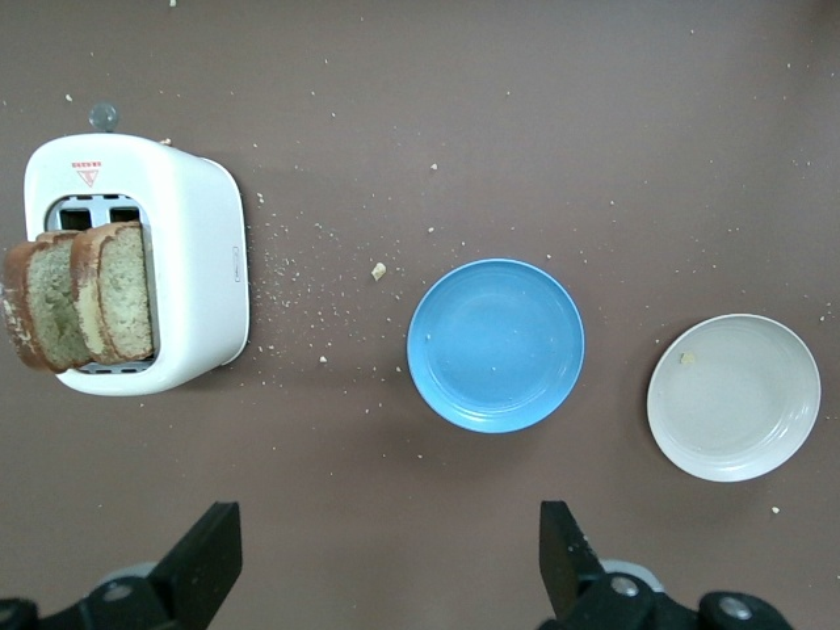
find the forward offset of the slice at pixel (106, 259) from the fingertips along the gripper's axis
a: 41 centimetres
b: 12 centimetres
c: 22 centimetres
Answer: c
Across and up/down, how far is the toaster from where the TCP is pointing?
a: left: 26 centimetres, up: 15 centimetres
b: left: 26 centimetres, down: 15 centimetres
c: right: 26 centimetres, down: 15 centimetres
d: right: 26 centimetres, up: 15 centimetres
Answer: a
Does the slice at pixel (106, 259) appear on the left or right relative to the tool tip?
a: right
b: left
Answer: b
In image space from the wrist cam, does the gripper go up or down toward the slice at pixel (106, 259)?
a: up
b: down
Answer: a
